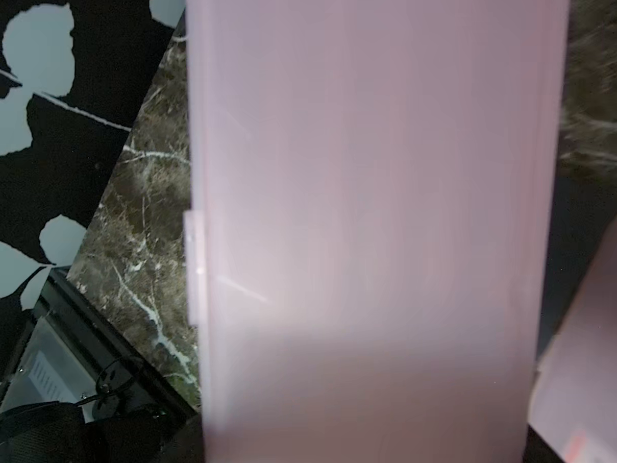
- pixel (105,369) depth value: 432 millimeters
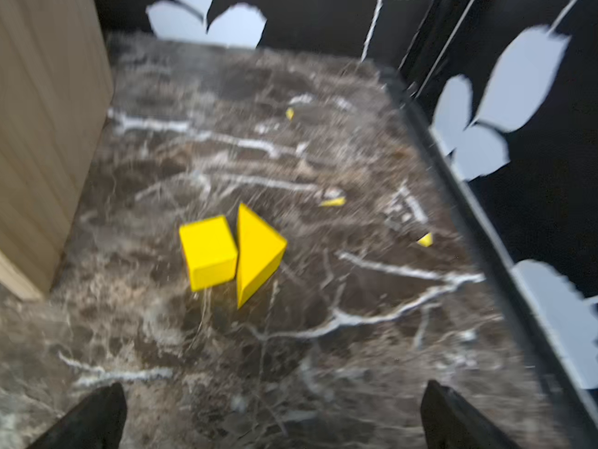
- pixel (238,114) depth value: 302 millimeters
